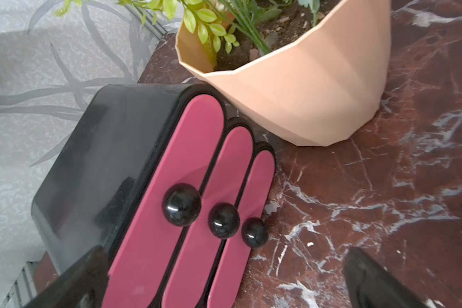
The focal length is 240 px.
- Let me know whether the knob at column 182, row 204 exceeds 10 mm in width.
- Yes.
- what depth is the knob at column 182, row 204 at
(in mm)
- 179 mm.
